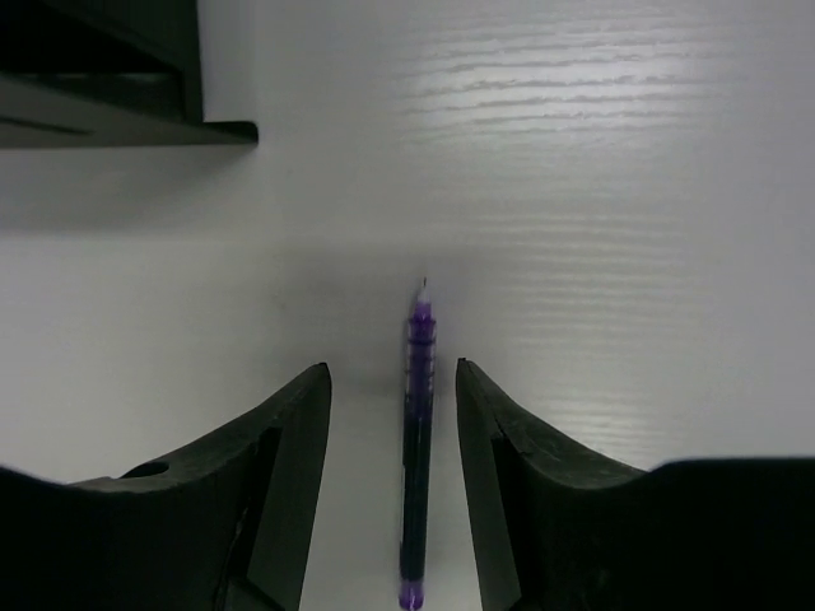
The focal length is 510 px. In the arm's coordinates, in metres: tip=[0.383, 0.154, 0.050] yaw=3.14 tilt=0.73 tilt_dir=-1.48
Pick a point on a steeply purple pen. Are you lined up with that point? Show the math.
Steeply purple pen: at (420, 325)
Going straight down, the gripper lands at: (401, 354)
Gap right in the picture ≈ 0.007 m
Gap up in the picture ≈ 0.010 m
Picture right, in the arm's axes = (cos(yaw), sin(yaw)) = (cos(3.14), sin(3.14)) = (-1.000, 0.002)
Picture up, in the arm's axes = (-sin(yaw), cos(yaw)) = (-0.002, -1.000)
Move = gap right × picture right + gap up × picture up = 0.007 × (-1.000, 0.002) + 0.010 × (-0.002, -1.000) = (-0.007, -0.010) m
Target = tip + move = (0.383, 0.154) + (-0.007, -0.010) = (0.376, 0.144) m
Length of the move = √((-0.007)² + (-0.010)²) = 0.012 m
Lined up (within 0.02 m)? 0.012 < 0.02, so yes
